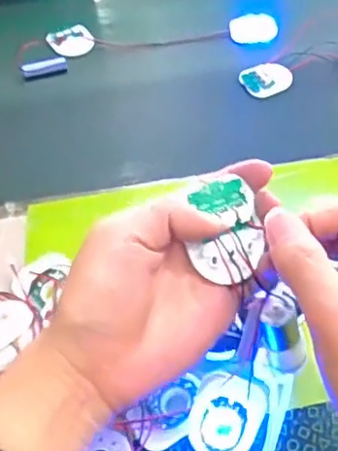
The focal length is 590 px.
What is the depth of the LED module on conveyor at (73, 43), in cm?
71.7
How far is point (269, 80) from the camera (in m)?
0.668
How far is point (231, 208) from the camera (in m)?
0.317
